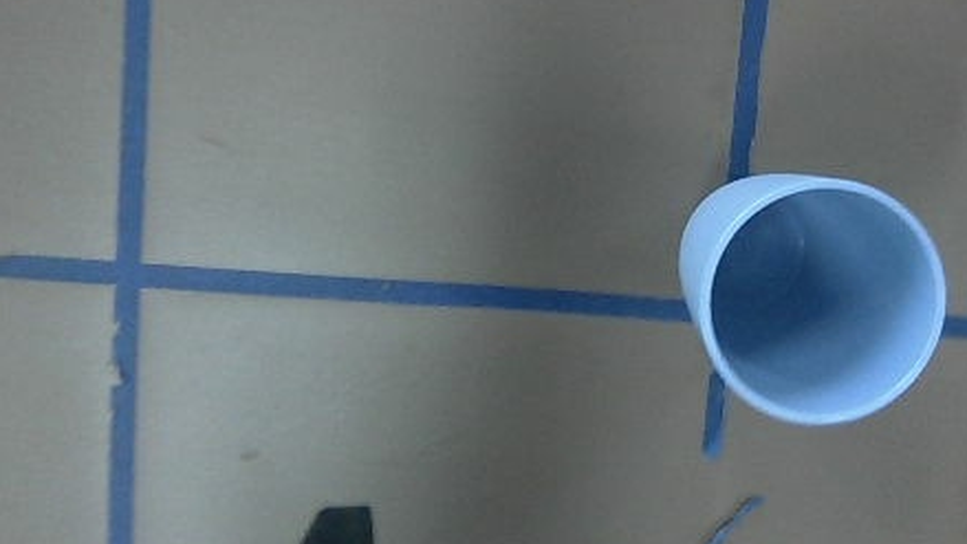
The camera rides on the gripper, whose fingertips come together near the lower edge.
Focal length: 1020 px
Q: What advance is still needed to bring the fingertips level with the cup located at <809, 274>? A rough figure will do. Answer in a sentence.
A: Only counting the approach direction, the cup located at <809, 274> is forward of the fingertip plane by 10 inches.
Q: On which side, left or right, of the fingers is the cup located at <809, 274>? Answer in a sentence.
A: To center on the cup located at <809, 274>, the arm must translate right.
